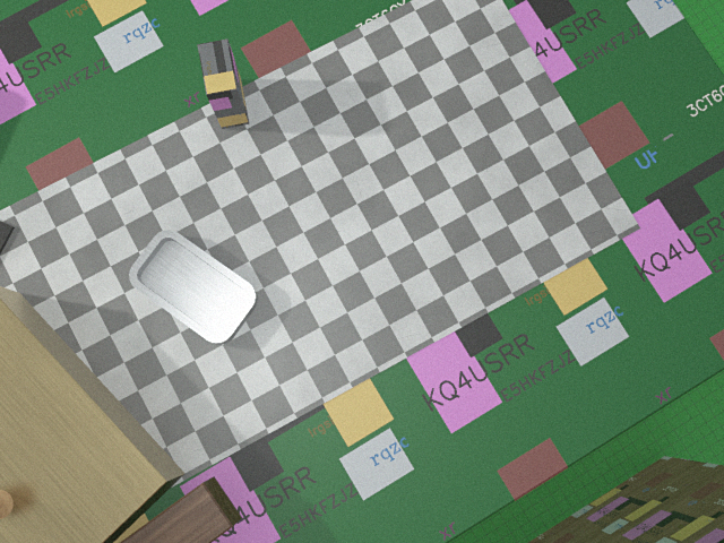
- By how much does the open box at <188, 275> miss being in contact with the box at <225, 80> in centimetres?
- 9.8cm.
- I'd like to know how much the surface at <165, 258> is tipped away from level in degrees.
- 0 deg.
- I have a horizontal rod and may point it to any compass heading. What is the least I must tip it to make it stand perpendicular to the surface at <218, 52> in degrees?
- 90 deg.
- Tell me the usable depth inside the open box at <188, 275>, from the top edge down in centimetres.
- 1.4cm.
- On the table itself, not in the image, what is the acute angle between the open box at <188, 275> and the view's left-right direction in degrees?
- 35 deg.
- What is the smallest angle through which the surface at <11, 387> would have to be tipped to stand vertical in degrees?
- 90 deg.
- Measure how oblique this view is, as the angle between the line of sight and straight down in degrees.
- 9 deg.
